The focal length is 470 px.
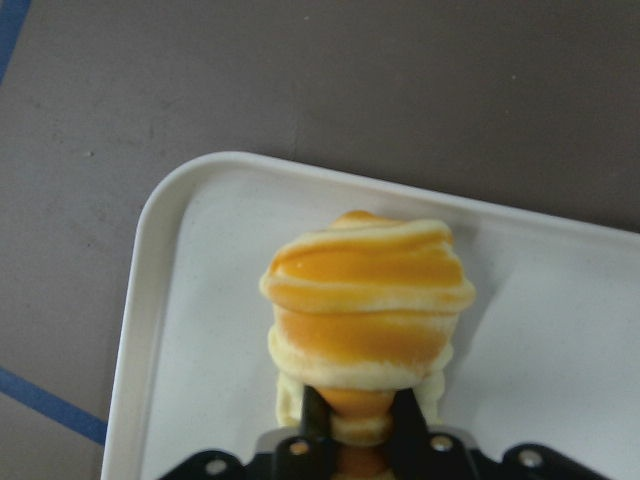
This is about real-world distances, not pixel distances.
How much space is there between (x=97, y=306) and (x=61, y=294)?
16 millimetres

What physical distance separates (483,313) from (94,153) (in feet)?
0.51

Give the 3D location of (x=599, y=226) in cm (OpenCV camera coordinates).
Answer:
(9.7, -0.5, 16.2)

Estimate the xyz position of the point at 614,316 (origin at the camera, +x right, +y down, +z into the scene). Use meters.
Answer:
(0.105, 0.027, 0.166)

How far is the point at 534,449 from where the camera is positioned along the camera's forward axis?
10.5 cm

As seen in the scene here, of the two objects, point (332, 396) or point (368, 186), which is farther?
point (368, 186)

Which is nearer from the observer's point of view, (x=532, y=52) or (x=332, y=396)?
(x=332, y=396)

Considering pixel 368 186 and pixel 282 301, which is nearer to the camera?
pixel 282 301

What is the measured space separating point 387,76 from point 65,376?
0.17m

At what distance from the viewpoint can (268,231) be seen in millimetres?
172

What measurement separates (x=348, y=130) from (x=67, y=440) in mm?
174

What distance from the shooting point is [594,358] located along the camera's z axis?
0.554ft

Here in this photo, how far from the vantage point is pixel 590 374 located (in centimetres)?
17.0

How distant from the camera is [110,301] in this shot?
0.18 m

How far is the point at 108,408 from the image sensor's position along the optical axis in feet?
0.63

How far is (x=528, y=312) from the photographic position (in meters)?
0.17

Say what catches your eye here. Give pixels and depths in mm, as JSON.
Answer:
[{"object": "bread", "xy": [366, 310], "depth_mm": 132}]

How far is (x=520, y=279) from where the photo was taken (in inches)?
6.53
